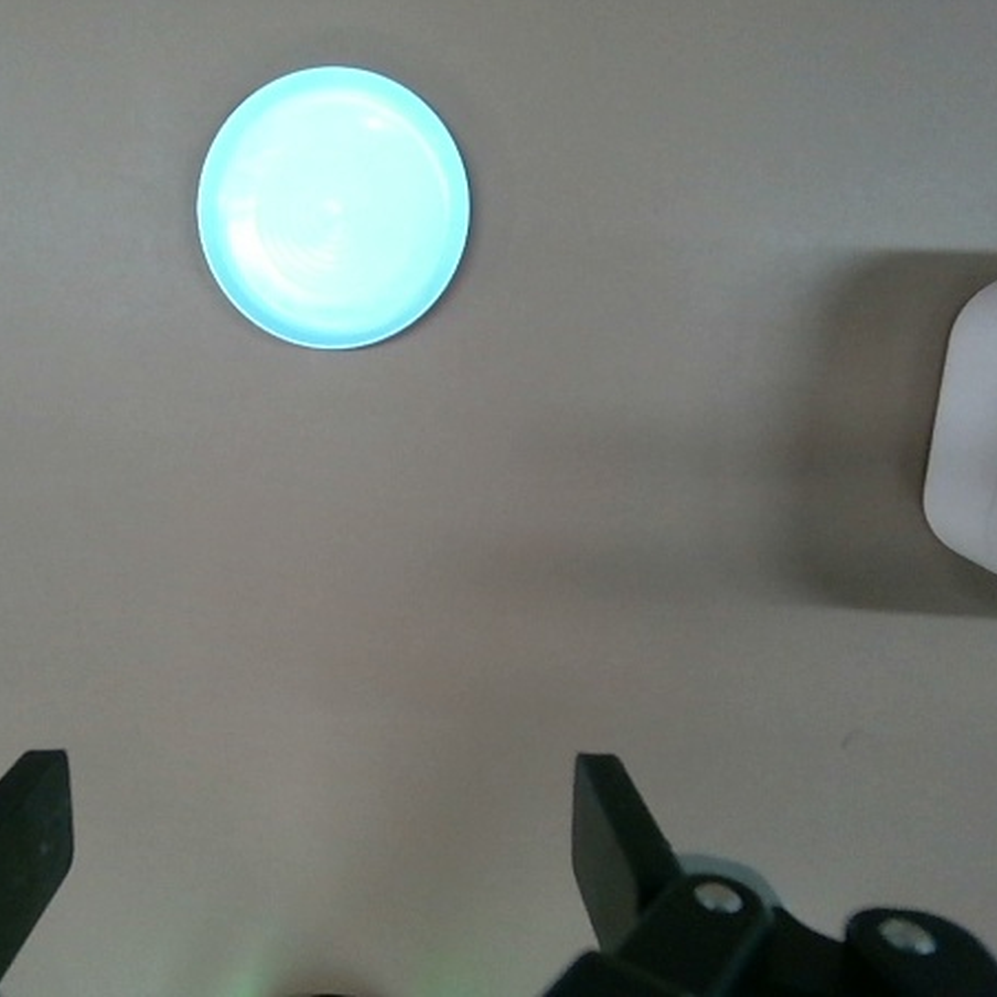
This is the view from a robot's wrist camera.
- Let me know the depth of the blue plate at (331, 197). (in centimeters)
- 58.8 cm, roughly.
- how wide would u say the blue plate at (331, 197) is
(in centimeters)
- About 18.4 cm, judging by the image.
